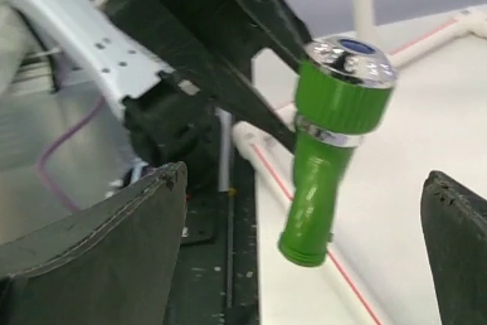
- Which side of the fingers is the green faucet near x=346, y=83 on, and how far over?
- 1.6cm to the right
- how far do the fingers have to go forward to get to the green faucet
- 4.6cm
